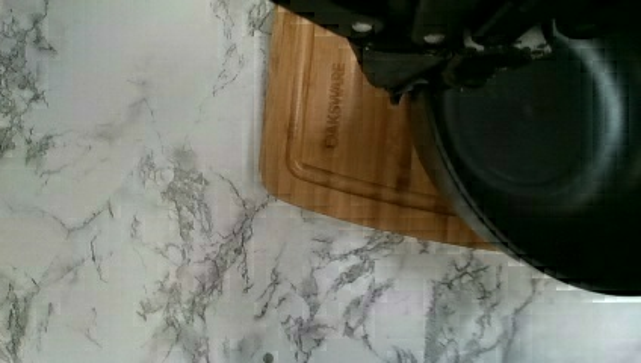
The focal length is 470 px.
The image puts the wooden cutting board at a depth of 0.261 metres.
